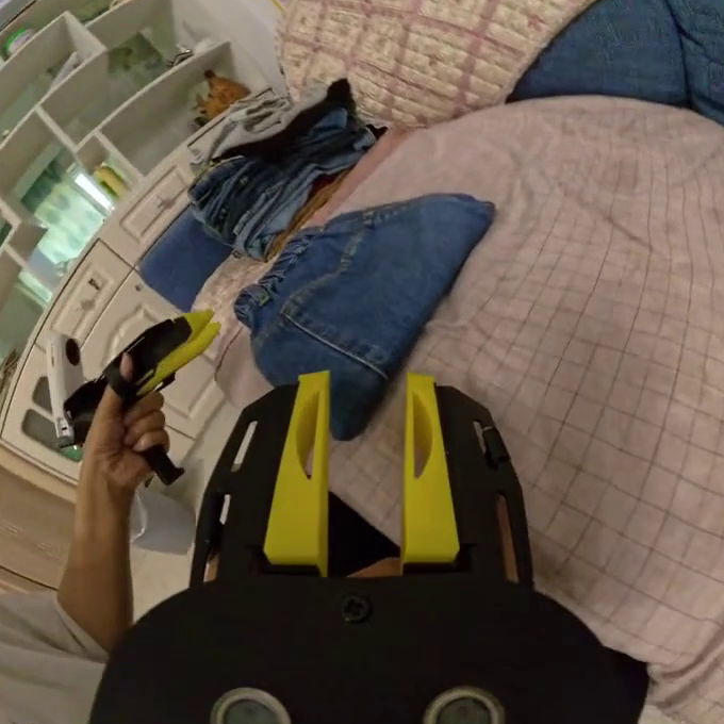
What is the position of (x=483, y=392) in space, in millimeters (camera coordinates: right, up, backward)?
(115, -28, -268)

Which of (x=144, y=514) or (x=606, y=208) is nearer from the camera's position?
(x=606, y=208)

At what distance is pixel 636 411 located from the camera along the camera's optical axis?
178 millimetres

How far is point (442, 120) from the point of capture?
0.80 meters

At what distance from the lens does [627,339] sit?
0.689 ft

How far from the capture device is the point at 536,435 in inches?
8.59

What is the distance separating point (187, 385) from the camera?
2.06 m

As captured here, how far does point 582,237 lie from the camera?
30.2 cm

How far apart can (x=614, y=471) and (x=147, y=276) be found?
5.629 feet

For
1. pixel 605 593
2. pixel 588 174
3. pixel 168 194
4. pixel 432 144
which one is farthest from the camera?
pixel 168 194

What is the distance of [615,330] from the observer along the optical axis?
0.22 meters

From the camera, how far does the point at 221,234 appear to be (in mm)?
972

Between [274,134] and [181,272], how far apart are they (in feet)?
2.66

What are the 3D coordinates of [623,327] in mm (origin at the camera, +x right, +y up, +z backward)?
(248, 38, -218)

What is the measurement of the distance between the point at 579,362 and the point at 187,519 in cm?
254.4

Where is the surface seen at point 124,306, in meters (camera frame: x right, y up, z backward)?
(-1.551, 0.384, -1.592)

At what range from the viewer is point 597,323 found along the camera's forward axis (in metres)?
0.24

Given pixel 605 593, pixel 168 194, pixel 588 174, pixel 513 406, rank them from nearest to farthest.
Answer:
pixel 605 593 → pixel 513 406 → pixel 588 174 → pixel 168 194

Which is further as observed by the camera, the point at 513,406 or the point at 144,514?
the point at 144,514

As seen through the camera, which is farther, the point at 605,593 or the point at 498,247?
the point at 498,247

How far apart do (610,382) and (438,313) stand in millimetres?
211

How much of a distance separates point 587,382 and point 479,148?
65.9cm

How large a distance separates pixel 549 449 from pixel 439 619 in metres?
0.22
